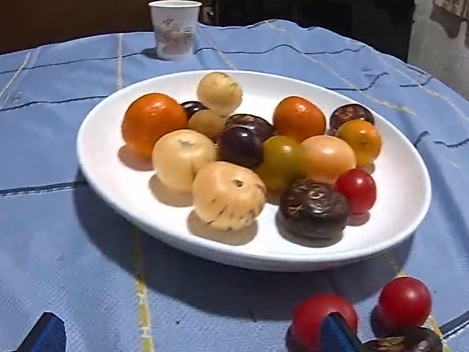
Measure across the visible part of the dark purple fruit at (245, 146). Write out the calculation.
True size ~ 2.8 cm
Edges: (218, 138), (262, 152)
Size in the image = sqrt((262 - 218)**2 + (152 - 138)**2) = 46 px
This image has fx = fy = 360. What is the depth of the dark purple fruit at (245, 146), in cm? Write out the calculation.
Distance = focal length * true size / size in the image = 360 * 2.8 / 46 = 21.9 cm
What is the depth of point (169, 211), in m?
0.223
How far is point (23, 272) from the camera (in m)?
0.193
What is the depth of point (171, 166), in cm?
21.6
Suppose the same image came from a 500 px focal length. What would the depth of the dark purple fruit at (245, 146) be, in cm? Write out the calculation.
Distance = focal length * true size / size in the image = 500 * 2.8 / 46 = 30.4 cm
